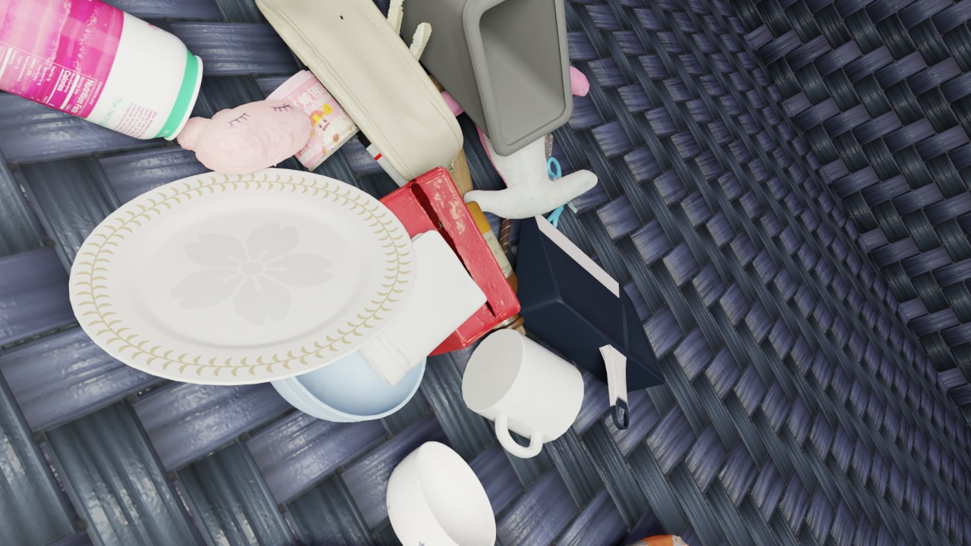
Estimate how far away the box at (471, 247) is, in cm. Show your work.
Edge pixels: (403, 186), (479, 339)
Physical size ≈ 16.3 cm
Size in pixels = √((479 − 403)² + (339 − 186)²) = 171 px
Focal length ≈ 700 px
Depth = focal length × physical size ÷ size in pixels = 700 × 16.3 ÷ 171 = 66.7 cm
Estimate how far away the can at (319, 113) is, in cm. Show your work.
Edge pixels: (279, 85), (335, 152)
Physical size ≈ 8.5 cm
Size in pixels = √((335 − 279)² + (152 − 85)²) = 87 px
Depth = focal length × physical size ÷ size in pixels = 700 × 8.5 ÷ 87 = 68.4 cm
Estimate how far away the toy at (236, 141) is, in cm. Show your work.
Edge pixels: (183, 148), (307, 115)
Physical size ≈ 11.1 cm
Size in pixels = √((307 − 183)² + (148 − 115)²) = 128 px
Depth = focal length × physical size ÷ size in pixels = 700 × 11.1 ÷ 128 = 60.7 cm
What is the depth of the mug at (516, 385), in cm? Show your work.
Edge pixels: (478, 345), (565, 432)
Physical size ≈ 12.6 cm
Size in pixels = √((565 − 478)² + (432 − 345)²) = 123 px
Depth = focal length × physical size ÷ size in pixels = 700 × 12.6 ÷ 123 = 71.7 cm
